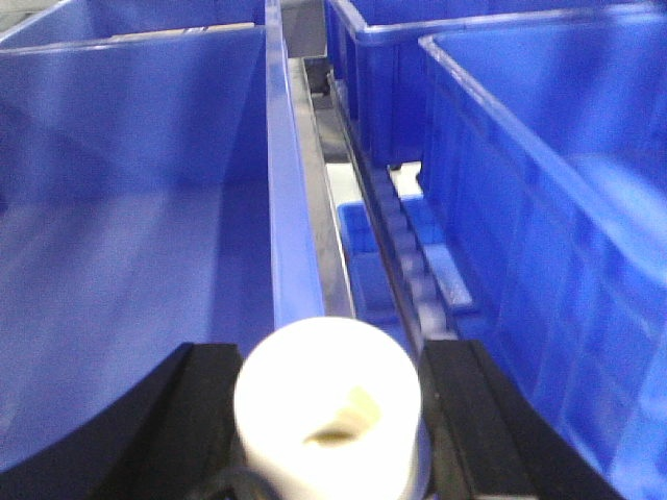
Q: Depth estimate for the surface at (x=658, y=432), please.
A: 23.9 centimetres
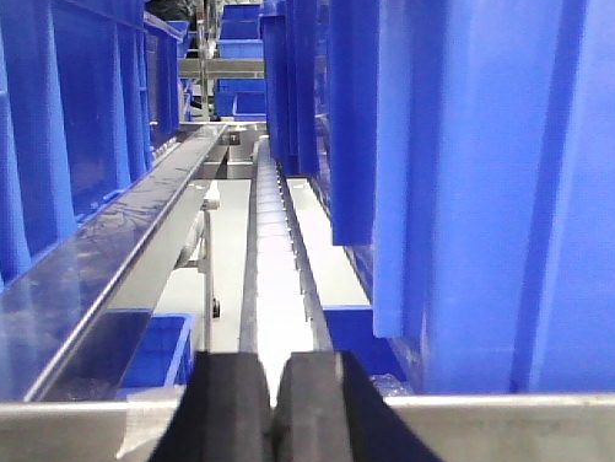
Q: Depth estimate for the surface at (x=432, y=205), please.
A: 17.8 centimetres
